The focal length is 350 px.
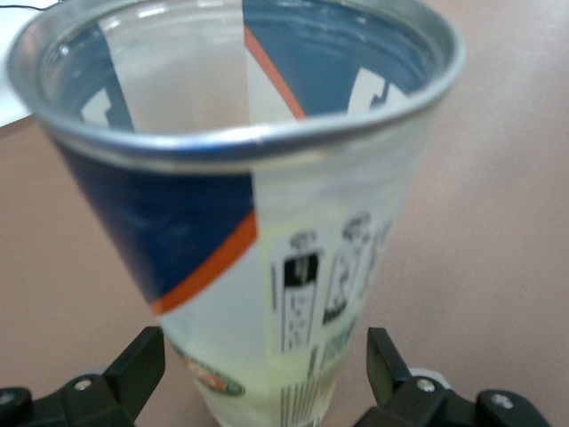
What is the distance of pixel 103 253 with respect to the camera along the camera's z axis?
28.0cm

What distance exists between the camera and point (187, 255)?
7.7cm

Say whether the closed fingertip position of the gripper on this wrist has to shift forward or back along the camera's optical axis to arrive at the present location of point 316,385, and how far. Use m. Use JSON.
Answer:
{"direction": "back", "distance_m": 0.038}

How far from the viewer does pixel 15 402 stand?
0.323ft

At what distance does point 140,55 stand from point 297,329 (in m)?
0.138

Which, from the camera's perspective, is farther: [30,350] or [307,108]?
[30,350]

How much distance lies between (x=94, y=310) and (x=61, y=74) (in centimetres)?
17.3

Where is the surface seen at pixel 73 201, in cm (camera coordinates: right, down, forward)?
(-20.0, -1.5, 31.9)

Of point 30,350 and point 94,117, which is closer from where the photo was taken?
point 94,117

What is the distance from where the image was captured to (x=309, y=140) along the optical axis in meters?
0.090

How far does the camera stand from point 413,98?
6.72 inches

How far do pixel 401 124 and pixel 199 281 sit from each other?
7.40 inches

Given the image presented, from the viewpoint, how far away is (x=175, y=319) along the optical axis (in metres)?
0.093

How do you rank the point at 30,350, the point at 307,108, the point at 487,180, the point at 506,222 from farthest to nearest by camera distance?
1. the point at 487,180
2. the point at 506,222
3. the point at 30,350
4. the point at 307,108

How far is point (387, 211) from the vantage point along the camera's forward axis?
0.835ft

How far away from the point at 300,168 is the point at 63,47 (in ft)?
0.400

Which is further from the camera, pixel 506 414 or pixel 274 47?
pixel 274 47

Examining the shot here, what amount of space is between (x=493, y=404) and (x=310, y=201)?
0.076 meters

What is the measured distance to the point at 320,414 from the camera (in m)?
0.184

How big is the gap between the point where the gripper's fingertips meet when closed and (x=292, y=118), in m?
0.112

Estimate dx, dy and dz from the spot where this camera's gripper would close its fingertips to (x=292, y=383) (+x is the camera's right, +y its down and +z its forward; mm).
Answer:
(12, -7, -51)

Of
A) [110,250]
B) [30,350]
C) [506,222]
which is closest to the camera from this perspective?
[30,350]

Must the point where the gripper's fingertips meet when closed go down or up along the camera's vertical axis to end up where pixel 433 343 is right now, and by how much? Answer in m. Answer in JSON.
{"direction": "down", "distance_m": 0.023}

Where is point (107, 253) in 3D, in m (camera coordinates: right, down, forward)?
(-0.147, 0.029, 0.280)

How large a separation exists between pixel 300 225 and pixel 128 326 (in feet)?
0.685

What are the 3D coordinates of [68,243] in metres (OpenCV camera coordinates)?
(-0.184, 0.022, 0.286)

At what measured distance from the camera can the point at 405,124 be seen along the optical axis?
0.243 metres
